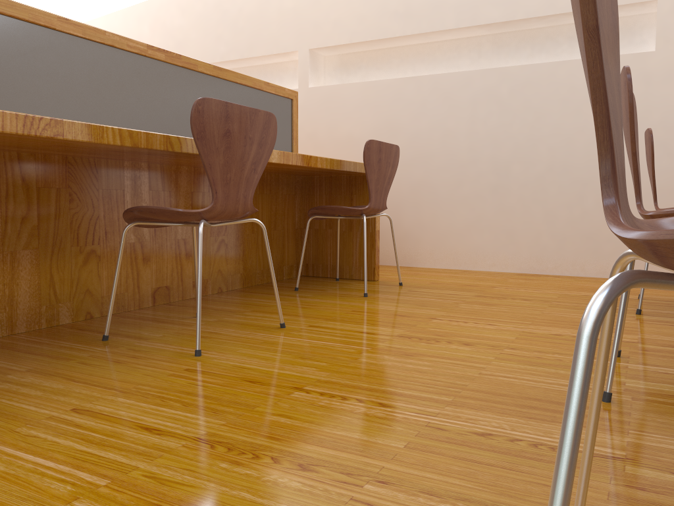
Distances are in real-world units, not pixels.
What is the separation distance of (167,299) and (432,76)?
2210mm

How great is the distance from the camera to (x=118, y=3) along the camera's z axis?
5015mm

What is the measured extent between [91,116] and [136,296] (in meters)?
0.67

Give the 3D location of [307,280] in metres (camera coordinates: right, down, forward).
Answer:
(-0.16, 0.15, 3.10)

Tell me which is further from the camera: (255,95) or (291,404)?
(255,95)

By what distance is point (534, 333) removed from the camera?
1.85m

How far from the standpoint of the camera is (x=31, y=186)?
1829 millimetres

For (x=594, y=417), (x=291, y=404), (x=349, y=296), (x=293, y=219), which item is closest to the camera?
(x=594, y=417)

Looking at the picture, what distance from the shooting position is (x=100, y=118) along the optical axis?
2097 millimetres

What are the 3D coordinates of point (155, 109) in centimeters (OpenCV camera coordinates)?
(-72, -57, 233)

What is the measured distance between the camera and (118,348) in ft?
5.34

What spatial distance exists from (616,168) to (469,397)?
901 mm

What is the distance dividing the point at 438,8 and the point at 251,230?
1.89 m

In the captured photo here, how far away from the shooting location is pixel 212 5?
4.39m

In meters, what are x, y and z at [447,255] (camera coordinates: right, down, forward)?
(0.69, 0.01, 3.67)

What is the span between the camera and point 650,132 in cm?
213

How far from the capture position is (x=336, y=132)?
3975 millimetres

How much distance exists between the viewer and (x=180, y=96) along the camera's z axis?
2.45 m

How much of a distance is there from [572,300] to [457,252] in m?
1.19

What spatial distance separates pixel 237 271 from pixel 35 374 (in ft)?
4.66

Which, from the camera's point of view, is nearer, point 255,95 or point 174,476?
point 174,476

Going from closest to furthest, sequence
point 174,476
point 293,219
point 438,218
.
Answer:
point 174,476, point 293,219, point 438,218

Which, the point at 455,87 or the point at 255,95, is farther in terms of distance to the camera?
the point at 455,87
